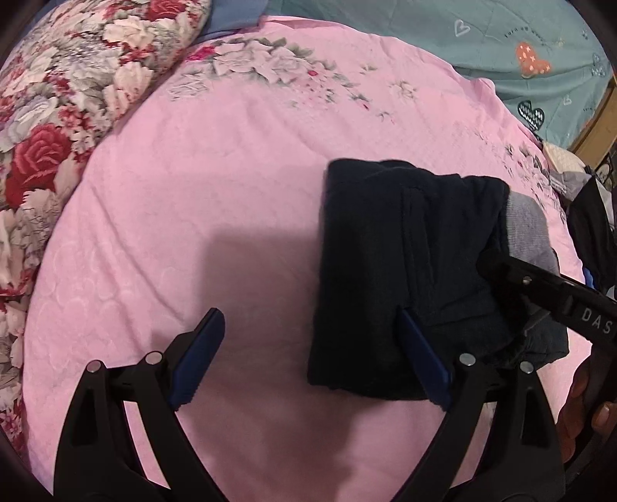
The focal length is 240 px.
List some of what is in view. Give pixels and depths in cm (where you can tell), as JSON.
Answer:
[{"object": "dark navy pants", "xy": [405, 263], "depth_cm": 11.9}, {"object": "red-and-white floral pillow", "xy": [58, 116]}, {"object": "pink bedsheet", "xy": [231, 174], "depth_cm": 18.0}, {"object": "teal heart-print blanket", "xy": [521, 50]}]

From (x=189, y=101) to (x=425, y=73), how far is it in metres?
0.453

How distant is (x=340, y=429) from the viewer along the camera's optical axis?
10.8 centimetres

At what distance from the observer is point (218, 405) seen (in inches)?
4.11

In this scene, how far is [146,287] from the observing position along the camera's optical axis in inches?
5.06

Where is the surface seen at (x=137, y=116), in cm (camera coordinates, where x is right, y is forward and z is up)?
(-19.8, 19.3, 15.1)

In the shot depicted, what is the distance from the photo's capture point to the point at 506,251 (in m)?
0.116

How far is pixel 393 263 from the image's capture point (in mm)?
120

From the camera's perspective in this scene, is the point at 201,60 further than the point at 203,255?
Yes

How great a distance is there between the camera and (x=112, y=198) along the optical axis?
146mm

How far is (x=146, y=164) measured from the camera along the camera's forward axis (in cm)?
16.9

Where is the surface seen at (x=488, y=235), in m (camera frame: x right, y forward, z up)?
(0.117, 0.121, 0.007)

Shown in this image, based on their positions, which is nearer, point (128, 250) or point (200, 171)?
point (128, 250)

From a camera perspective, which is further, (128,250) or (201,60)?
(201,60)

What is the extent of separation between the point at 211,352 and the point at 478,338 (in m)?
0.138

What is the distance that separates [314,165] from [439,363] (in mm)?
176

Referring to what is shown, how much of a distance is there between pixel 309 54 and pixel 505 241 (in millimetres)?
363

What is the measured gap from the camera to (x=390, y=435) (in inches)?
4.25
